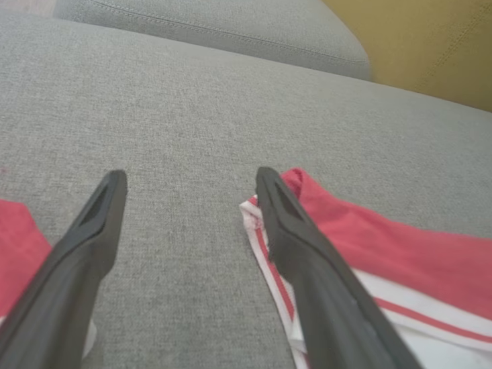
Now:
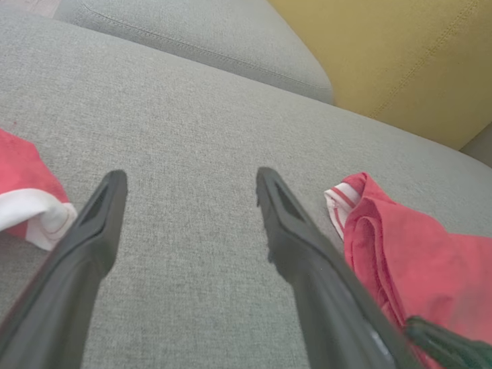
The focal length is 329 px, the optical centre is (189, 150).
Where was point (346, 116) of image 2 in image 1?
[398, 97]
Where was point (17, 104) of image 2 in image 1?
[6, 142]
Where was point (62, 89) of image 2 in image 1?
[61, 112]
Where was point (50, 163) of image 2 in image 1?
[51, 224]
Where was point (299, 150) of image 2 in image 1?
[356, 154]
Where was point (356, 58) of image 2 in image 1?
[394, 23]
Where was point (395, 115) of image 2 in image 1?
[443, 84]
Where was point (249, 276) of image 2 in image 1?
hidden
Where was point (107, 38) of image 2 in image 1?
[112, 34]
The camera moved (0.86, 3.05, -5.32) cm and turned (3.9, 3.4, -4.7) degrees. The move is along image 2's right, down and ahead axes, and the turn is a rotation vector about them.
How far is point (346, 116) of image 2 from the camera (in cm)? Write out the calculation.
In image 1: (398, 97)
Lens distortion: small
Corrected for the turn = (398, 97) rotated by (-3.9, -3.4, 4.7) degrees = (373, 137)
Disparity in x = 373 − 346 = 27 px
Pixels from centre = 373 − 189 = 184 px
Depth = (focal length × move right − pixels from centre × move ahead) ÷ disparity = (329 × 0.86 − 184 × (-5.32)) ÷ 27 = (282.94 − (-978.88)) ÷ 27 = 1261.82 ÷ 27 = 46.7 cm
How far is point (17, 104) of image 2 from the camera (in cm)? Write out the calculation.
In image 1: (6, 142)
Lens distortion: small
Corrected for the turn = (6, 142) rotated by (-3.9, -3.4, 4.7) degrees = (-20, 148)
Disparity in y = 148 − 104 = 44 px
Pixels from centre = 148 − 150 = -2 px
Depth = (focal length × move down − pixels from centre × move ahead) ÷ disparity = (329 × 3.05 − (-2) × (-5.32)) ÷ 44 = (1003.45 − 10.64) ÷ 44 = 992.81 ÷ 44 = 22.6 cm
